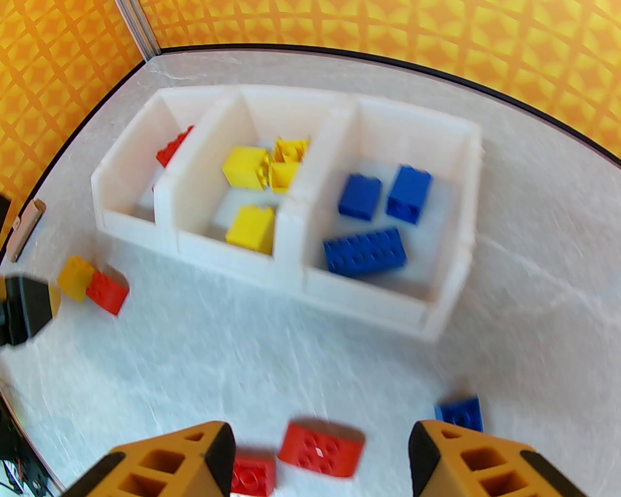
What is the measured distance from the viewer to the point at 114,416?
0.252 metres

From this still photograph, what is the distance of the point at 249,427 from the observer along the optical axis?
9.43 inches

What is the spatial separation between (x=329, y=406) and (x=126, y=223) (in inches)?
10.14

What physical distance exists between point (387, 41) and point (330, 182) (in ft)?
1.063

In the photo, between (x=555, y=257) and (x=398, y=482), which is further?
(x=555, y=257)

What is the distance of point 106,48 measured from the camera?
453mm

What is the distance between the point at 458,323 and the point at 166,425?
0.273 meters

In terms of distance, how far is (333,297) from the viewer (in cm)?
23.6

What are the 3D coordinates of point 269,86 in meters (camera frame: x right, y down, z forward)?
(-0.043, -0.176, 0.280)

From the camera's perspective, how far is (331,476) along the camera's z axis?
20.1 cm

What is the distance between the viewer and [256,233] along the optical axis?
267 mm

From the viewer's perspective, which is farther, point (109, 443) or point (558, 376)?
point (109, 443)

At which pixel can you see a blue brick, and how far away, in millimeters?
(458, 413), 203 millimeters

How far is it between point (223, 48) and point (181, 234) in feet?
1.568

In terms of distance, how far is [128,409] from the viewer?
0.254 metres

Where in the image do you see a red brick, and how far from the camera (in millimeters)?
(319, 448), 211 millimeters

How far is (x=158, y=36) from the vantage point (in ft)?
1.708

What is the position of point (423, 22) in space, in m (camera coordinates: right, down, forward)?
(0.152, -0.339, 0.328)

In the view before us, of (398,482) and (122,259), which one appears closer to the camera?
(398,482)
